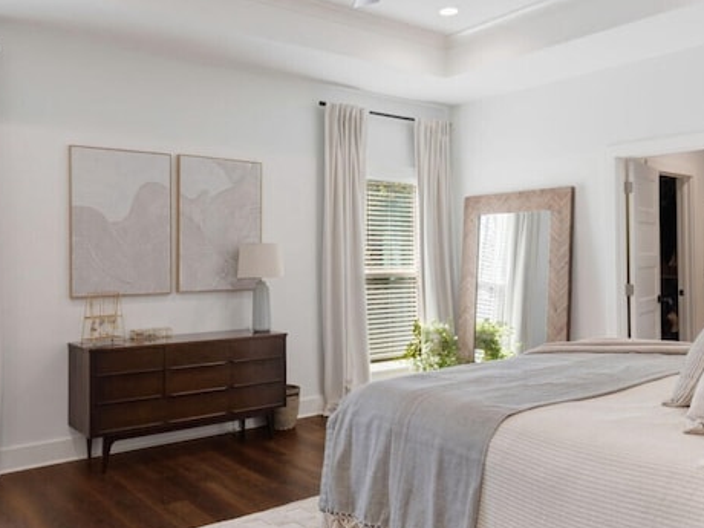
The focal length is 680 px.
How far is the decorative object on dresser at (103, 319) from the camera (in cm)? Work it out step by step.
Opposite edges: (103, 296), (103, 342)
Actual size ≈ 29.8 cm
Apparent size = 342 − 296 = 46 px
Depth = focal length × actual size / apparent size = 680 × 29.8 / 46 = 440.5 cm
